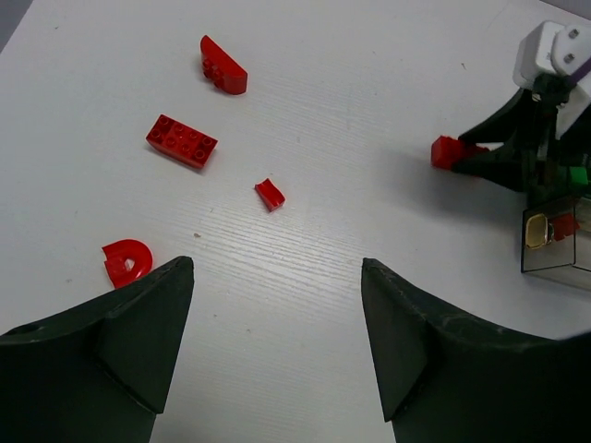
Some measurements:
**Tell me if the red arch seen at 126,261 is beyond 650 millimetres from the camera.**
No.

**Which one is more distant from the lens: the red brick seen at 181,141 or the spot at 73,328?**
That would be the red brick seen at 181,141.

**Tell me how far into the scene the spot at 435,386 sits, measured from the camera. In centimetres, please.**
Approximately 7.4 centimetres.

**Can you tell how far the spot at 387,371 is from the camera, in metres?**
Around 0.108 metres.

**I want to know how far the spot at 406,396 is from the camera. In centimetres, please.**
9.0 centimetres or so.

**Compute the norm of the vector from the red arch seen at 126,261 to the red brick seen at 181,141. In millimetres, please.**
Best guess: 127 millimetres.

